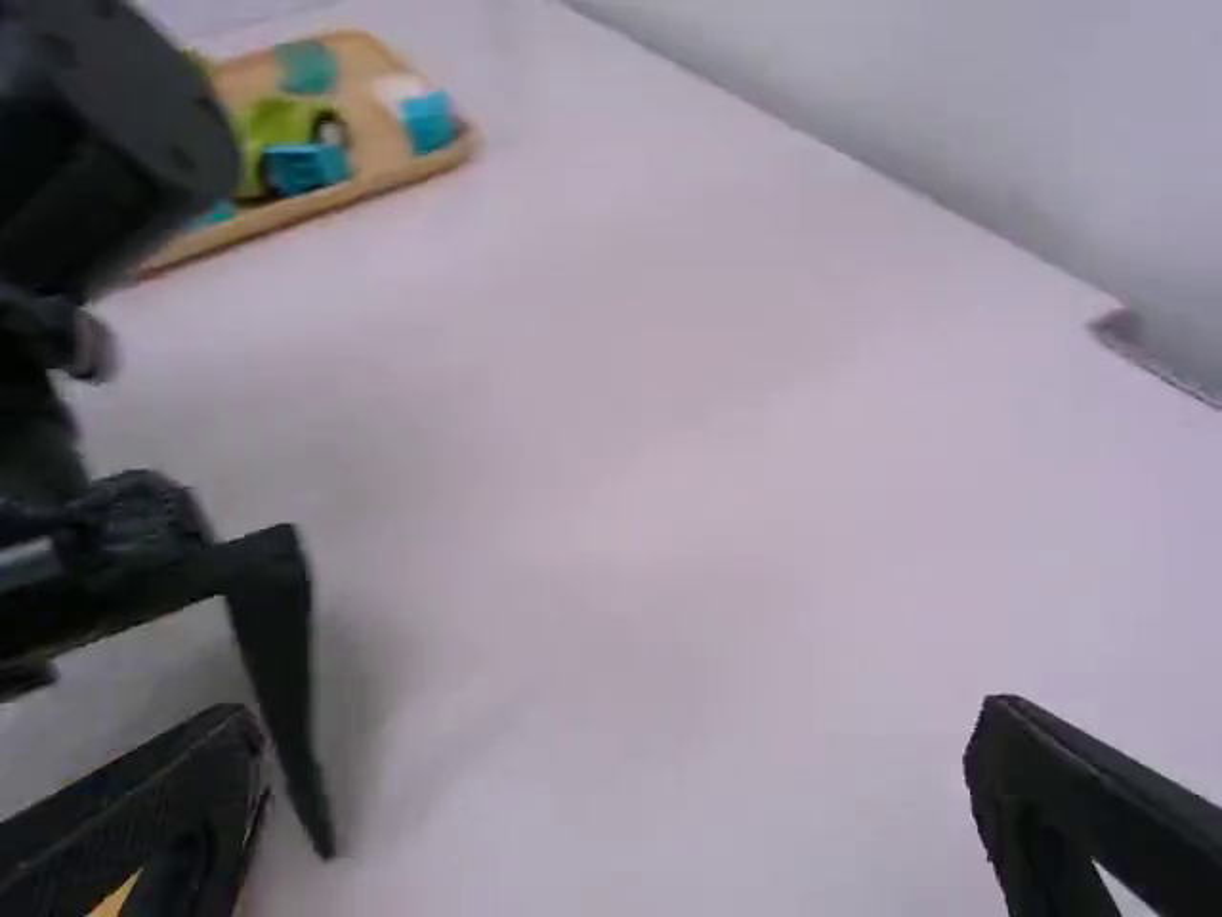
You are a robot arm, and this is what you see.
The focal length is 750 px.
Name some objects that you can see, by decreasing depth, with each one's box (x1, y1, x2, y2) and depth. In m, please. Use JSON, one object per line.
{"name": "blue toy block", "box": [275, 40, 338, 96], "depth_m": 0.552}
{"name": "wooden tray", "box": [137, 31, 477, 277], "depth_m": 0.472}
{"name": "blue toy block", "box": [401, 90, 458, 155], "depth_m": 0.443}
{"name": "blue toy block", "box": [263, 143, 351, 197], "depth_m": 0.432}

